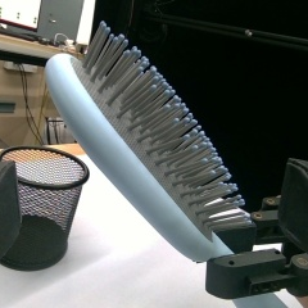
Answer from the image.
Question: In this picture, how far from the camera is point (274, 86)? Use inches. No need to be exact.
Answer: 45 inches.

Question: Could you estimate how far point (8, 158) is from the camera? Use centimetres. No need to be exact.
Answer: 26 centimetres.

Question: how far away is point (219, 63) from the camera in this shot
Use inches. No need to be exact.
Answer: 50 inches.

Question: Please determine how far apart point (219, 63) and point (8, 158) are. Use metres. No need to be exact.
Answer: 1.16 metres.

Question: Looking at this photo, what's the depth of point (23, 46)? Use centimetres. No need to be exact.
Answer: 131 centimetres.

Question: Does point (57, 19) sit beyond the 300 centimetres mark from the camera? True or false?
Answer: True.

